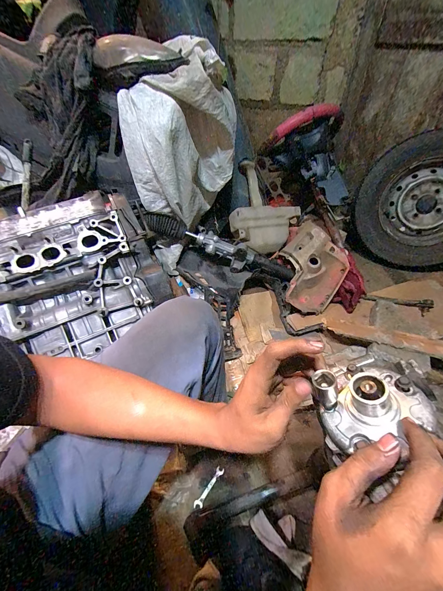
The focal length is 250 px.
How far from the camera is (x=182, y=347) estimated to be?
371 millimetres

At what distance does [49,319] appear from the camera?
648mm

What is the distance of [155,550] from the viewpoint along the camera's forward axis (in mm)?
565

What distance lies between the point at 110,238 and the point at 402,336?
0.94m

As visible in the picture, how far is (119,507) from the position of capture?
1.237 feet

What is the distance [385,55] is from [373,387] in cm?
139.4

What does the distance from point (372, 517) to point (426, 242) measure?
132.9 cm

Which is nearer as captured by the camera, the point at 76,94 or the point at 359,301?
the point at 76,94

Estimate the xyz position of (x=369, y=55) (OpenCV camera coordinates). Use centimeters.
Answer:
(59.0, -95.9, 101.4)

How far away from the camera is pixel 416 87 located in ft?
3.32

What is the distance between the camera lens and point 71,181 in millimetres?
845

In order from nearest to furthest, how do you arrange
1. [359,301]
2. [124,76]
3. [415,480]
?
[415,480] → [124,76] → [359,301]

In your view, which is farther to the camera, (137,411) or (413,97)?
(413,97)

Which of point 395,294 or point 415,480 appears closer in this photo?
point 415,480

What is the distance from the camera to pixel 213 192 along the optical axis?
1.01 meters

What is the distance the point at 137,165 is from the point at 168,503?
95.3 cm

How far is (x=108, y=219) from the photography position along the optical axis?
70.0 cm

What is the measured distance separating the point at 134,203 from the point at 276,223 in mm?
558

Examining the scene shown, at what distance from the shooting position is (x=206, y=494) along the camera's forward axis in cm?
64.0

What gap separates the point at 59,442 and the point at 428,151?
1479 mm

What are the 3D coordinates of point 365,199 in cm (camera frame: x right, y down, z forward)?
(68.4, -45.3, 120.5)

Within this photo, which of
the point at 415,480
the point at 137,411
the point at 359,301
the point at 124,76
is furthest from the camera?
the point at 359,301

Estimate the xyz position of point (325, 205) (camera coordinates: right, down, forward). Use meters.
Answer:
(0.440, -0.378, 1.072)
